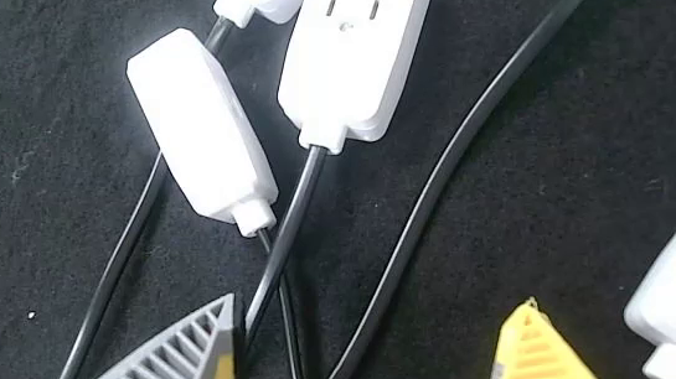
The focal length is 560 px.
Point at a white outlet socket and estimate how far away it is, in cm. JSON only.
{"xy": [360, 41], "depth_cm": 14.7}
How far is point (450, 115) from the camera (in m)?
0.154
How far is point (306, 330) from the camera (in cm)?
15.4
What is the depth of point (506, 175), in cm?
14.5
